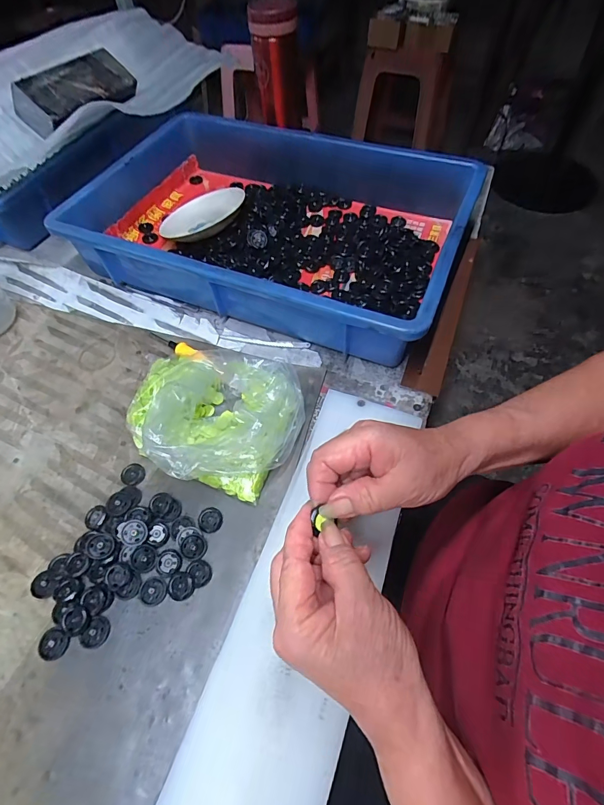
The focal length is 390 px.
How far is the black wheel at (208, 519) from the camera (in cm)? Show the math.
Edge pixels: (210, 507), (210, 534)
Physical span ≈ 2.3 cm
Span in the image = 534 - 507 = 27 px
Depth = focal length · physical span / span in the image = 390 · 2.3 / 27 = 33.2 cm
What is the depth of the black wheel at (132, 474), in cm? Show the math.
Edge pixels: (120, 474), (145, 474)
Physical span ≈ 2.2 cm
Span in the image = 145 - 120 = 25 px
Depth = focal length · physical span / span in the image = 390 · 2.2 / 25 = 34.3 cm
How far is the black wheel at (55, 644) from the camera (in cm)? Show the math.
Edge pixels: (63, 629), (43, 660)
Physical span ≈ 2.6 cm
Span in the image = √((63 - 43)² + (660 - 629)²) = 37 px
Depth = focal length · physical span / span in the image = 390 · 2.6 / 37 = 27.4 cm
